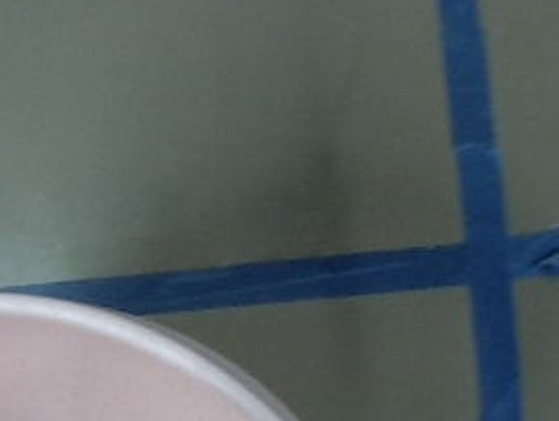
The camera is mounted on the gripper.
Estimate the true distance between pixel (25, 332) and pixel (42, 239). Tell me briefly.
Close to 7.3 centimetres.
Estimate the true distance between pixel (245, 152) and pixel (371, 291). Tell me briefly.
Close to 4.4 centimetres.
Estimate the true distance between pixel (123, 121) and pixel (315, 411). Tell me briefly.
Close to 8.3 centimetres.
which one is more distant pixel (25, 332) or pixel (315, 411)
Tell me briefly.
Pixel (315, 411) is deeper.
